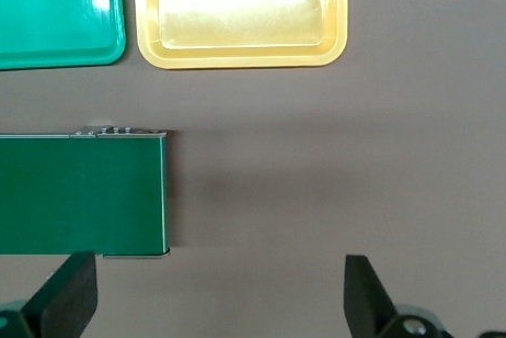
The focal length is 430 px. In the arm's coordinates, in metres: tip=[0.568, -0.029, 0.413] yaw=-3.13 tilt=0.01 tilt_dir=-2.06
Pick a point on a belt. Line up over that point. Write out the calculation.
Belt: at (30, 191)
Where the gripper would land: (240, 120)
Error right in the image ≈ -0.259 m
Error up in the image ≈ -0.073 m
Image right, in the arm's axes = (cos(yaw), sin(yaw)) = (cos(-3.13), sin(-3.13)) = (-1.000, -0.012)
Image up, in the arm's axes = (-sin(yaw), cos(yaw)) = (0.012, -1.000)
Move = error right · image right + error up · image up = -0.259 · (-1.000, -0.012) + (-0.073) · (0.012, -1.000) = (0.258, 0.076) m
Target = tip + move = (0.568, -0.029) + (0.258, 0.076) = (0.826, 0.047) m
Distance to move = √(0.258² + 0.076²) = 0.269 m
Lined up to begin with (within 0.02 m)? 0.269 ≥ 0.02, so no
